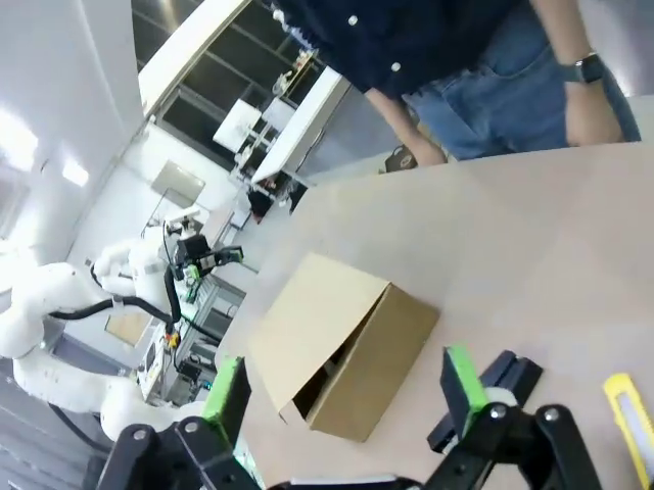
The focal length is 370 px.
the spot at column 617, row 187 depth estimate = 0.28 meters
camera-to-spot at column 530, row 217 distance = 0.37 meters
the spot at column 282, row 207 depth (from camera) = 4.39 meters
more remote of the spot at column 468, row 439 and the spot at column 118, row 72 = the spot at column 118, row 72
the spot at column 26, row 241 z-depth = 3.04 meters
camera range to the spot at column 202, row 385 = 2.11 meters
